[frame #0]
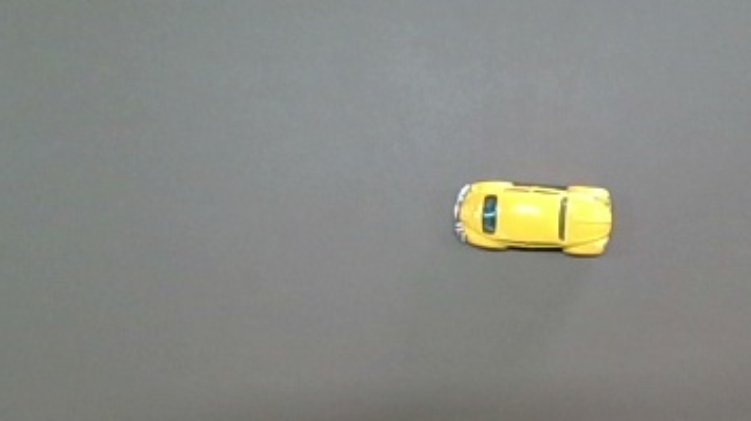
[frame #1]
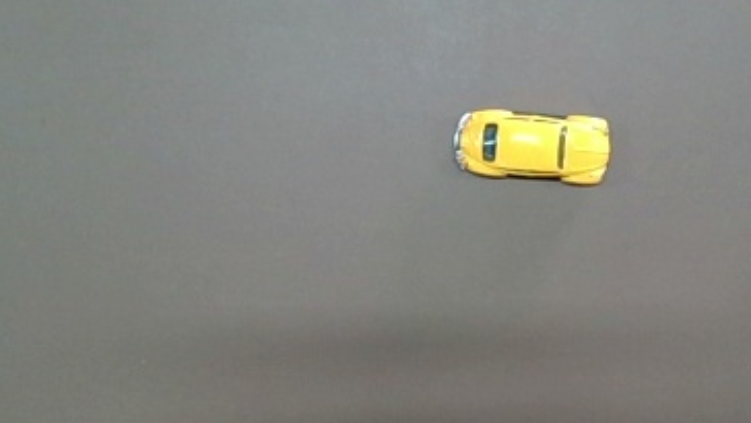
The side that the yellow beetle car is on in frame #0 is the right.
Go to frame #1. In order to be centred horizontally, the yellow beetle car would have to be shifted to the left.
